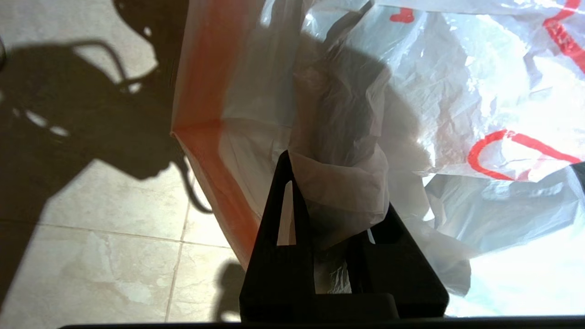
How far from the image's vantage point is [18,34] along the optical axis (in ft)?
0.953

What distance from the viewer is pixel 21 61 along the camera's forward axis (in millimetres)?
298

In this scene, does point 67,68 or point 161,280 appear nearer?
point 67,68

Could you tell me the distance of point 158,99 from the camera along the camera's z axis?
1.087ft

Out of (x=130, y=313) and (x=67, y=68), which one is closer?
(x=67, y=68)

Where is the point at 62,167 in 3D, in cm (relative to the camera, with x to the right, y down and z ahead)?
(-26.4, -0.3, 33.8)

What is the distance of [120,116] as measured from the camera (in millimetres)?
330

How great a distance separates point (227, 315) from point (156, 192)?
231 millimetres

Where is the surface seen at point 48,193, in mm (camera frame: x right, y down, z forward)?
(-287, 28, 345)

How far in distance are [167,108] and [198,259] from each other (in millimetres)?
211

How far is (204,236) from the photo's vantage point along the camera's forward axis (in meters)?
0.405

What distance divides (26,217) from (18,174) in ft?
0.179

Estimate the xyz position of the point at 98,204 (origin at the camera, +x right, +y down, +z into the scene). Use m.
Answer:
(-0.237, 0.043, 0.360)

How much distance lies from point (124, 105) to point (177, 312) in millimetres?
309

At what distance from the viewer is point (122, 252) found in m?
0.389

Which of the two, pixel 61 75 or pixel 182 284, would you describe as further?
pixel 182 284

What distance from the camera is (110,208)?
365mm

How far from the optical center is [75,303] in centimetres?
40.4

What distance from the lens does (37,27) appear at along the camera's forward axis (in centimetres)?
29.1

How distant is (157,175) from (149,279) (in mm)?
159

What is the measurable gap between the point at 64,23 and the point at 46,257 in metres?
0.281
